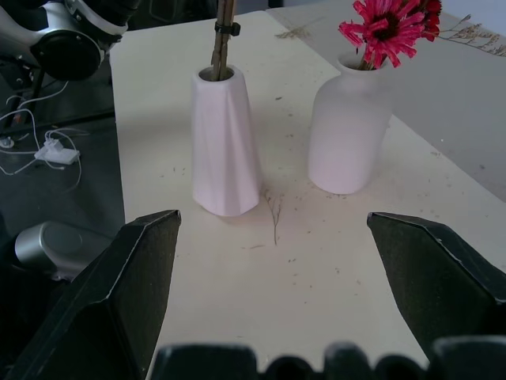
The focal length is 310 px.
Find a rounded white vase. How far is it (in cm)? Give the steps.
Pixel: (352, 108)
Edges: (313, 113), (383, 136)
Size in the image = √((383 - 313)² + (136 - 113)²) = 74 px
Physical size ≈ 7.3 cm
Depth = focal length · physical size / size in the image = 310 · 7.3 / 74 = 30.6 cm
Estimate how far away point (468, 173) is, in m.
0.376
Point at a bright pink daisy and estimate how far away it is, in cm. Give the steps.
Pixel: (390, 32)
Edges: (343, 34), (421, 34)
Size in the image = 421 - 343 = 78 px
Physical size ≈ 5.5 cm
Depth = focal length · physical size / size in the image = 310 · 5.5 / 78 = 21.9 cm
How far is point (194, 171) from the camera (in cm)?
31.3
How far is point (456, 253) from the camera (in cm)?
6.7
